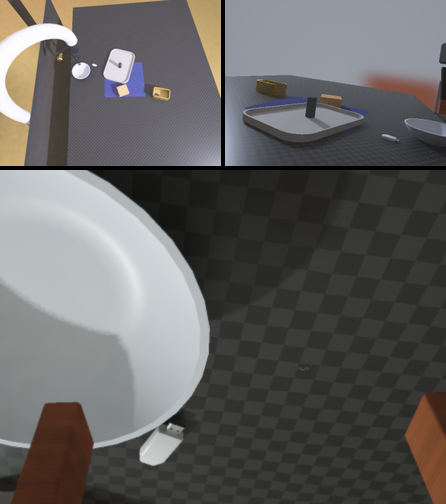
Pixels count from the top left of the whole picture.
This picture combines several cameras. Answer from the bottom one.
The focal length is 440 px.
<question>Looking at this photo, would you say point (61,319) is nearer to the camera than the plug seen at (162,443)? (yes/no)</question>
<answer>yes</answer>
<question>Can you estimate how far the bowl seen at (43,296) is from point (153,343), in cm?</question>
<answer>4.4 centimetres</answer>
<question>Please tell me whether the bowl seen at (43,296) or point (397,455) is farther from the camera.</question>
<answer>point (397,455)</answer>
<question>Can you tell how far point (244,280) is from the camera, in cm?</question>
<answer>16.3 centimetres</answer>
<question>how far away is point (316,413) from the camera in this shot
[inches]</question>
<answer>8.3 inches</answer>
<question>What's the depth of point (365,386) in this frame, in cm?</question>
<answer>20.0 centimetres</answer>
